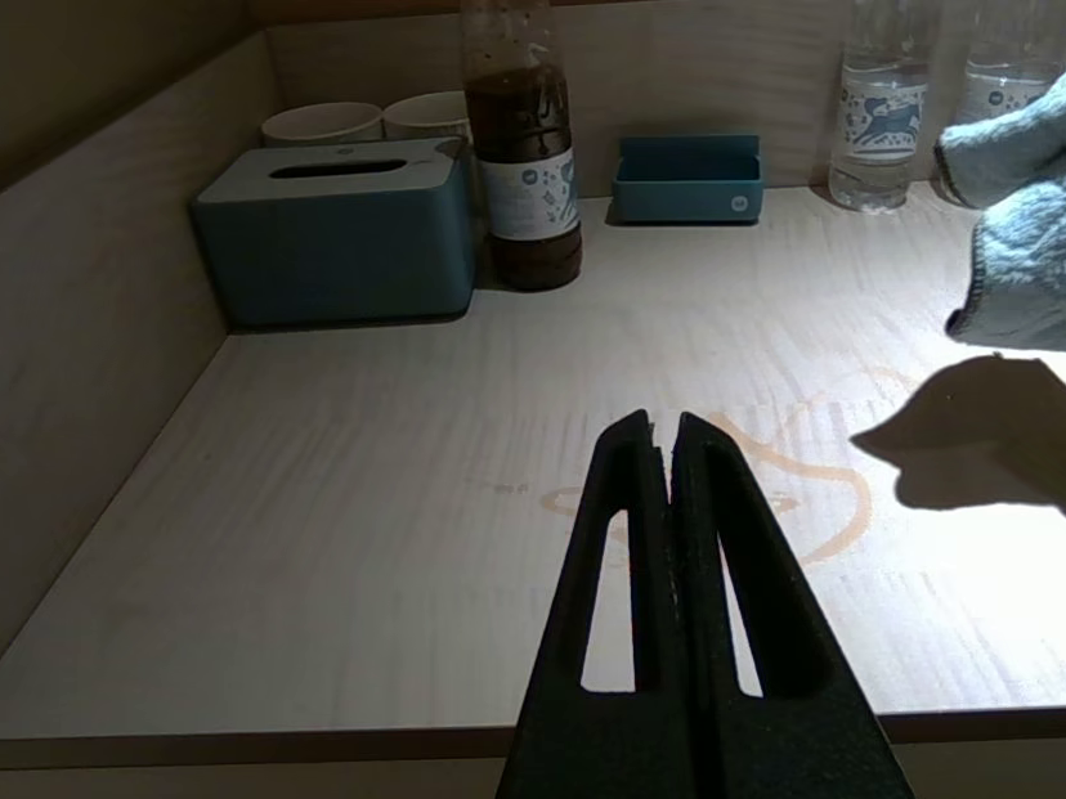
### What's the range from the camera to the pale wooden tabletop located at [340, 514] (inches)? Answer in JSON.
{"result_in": 16.3}

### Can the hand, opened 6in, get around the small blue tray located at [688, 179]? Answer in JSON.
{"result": true}

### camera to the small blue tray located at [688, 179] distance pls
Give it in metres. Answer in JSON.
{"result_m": 0.673}

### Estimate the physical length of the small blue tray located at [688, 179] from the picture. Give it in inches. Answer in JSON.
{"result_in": 4.7}

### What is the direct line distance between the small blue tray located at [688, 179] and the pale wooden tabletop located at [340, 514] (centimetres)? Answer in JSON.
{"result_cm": 41.5}

